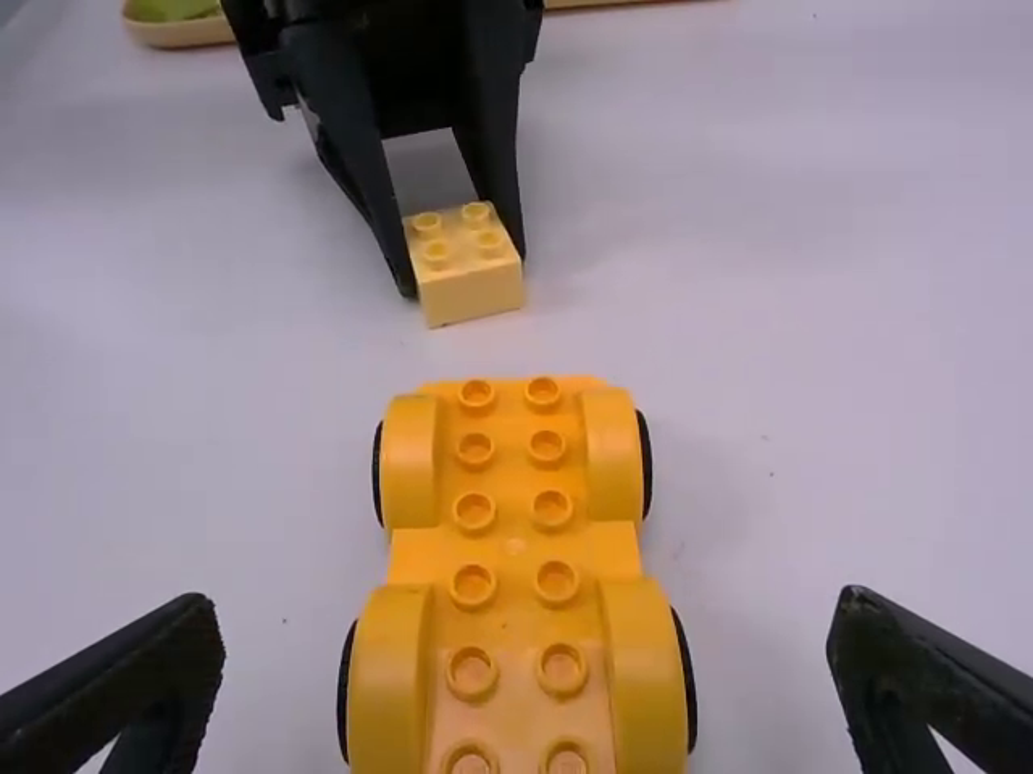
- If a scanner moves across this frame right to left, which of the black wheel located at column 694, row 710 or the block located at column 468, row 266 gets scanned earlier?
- The black wheel
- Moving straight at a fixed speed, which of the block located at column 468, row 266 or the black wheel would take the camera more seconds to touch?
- The block
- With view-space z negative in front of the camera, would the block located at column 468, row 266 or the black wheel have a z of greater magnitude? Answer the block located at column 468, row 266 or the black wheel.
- The block
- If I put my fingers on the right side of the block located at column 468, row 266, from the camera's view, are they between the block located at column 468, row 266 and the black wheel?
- Yes
